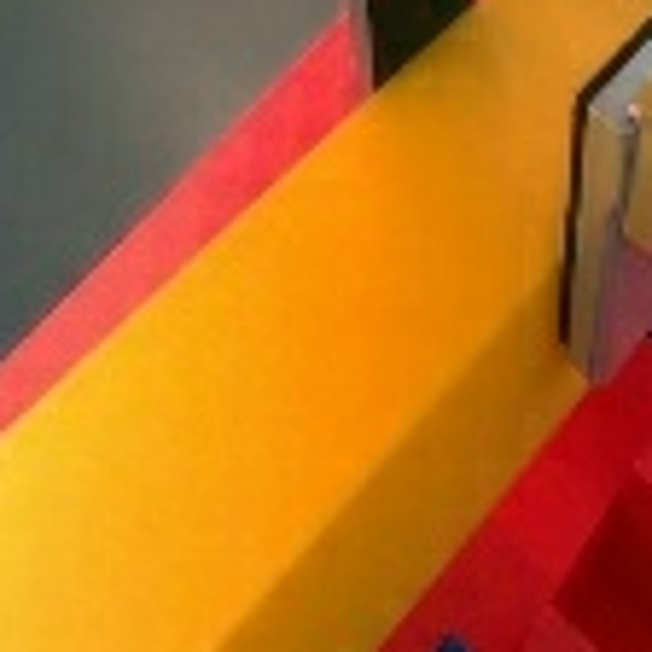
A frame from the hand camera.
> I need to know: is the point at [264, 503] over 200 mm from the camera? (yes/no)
no
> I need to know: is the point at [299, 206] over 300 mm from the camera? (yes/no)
no
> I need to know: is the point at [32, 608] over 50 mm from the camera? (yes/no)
yes
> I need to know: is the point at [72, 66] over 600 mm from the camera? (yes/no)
no
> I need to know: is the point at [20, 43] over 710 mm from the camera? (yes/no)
no
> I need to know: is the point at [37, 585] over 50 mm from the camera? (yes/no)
yes
